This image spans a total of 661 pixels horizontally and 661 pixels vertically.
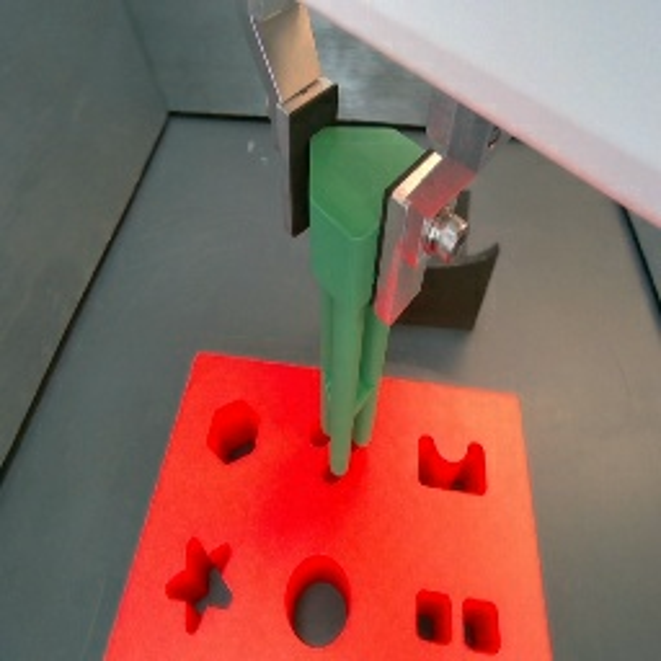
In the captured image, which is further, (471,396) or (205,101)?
(205,101)

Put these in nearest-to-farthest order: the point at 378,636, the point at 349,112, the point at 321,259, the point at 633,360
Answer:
the point at 321,259 → the point at 378,636 → the point at 633,360 → the point at 349,112

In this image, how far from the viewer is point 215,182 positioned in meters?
0.46

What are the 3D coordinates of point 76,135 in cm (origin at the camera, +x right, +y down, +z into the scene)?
(-25.0, -15.1, 40.7)

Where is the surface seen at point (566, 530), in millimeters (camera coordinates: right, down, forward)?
(168, 102, 276)

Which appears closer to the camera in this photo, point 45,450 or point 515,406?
point 515,406

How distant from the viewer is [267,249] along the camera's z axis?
410mm

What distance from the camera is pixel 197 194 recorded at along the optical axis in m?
0.45

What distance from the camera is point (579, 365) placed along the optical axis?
1.111 ft

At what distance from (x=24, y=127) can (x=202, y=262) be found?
6.95 inches

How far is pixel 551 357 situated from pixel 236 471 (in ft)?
0.88

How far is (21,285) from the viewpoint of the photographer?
33.6cm

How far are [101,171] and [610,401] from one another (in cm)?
50.7

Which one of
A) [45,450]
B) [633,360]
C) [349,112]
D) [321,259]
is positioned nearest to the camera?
[321,259]

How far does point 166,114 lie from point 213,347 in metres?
0.30

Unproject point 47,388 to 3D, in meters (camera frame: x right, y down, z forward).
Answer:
(-0.234, 0.035, 0.340)

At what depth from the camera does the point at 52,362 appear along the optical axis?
0.35 m

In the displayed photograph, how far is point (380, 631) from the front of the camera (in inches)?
8.22

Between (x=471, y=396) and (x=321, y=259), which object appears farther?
(x=471, y=396)

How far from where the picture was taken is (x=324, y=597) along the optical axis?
254 millimetres

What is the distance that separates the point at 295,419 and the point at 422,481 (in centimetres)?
9.5

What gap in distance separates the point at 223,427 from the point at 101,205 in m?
0.26

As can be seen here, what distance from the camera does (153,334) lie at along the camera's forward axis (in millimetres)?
364
